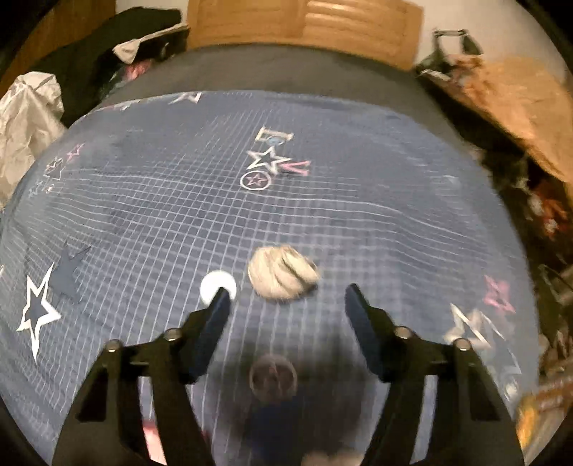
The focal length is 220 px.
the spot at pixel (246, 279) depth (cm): 20.7
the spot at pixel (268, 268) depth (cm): 18.6
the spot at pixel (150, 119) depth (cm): 38.8
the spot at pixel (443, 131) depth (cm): 48.6
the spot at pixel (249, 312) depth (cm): 19.0
